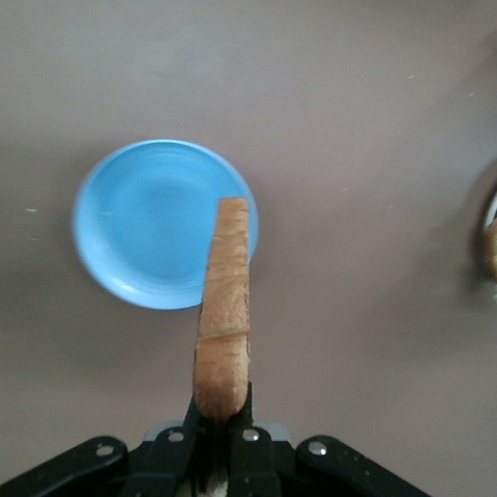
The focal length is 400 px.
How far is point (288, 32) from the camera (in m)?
0.430
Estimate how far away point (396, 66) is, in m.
0.464
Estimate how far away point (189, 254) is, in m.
0.489
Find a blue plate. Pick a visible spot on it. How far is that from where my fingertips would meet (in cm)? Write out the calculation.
Where the fingertips would meet: at (222, 404), depth ≈ 16.4 cm
Blue plate: at (146, 204), depth ≈ 45.9 cm
Ahead = object depth − fingertip depth = 45.9 − 16.4 = 29.5 cm
Right of the fingertips ≈ -10.6 cm
Down from the fingertips ≈ -11.8 cm
Straight-line distance = √(ahead² + right² + down²) = √(29.5² + (-10.6)² + (-11.8)²) = 33.5 cm
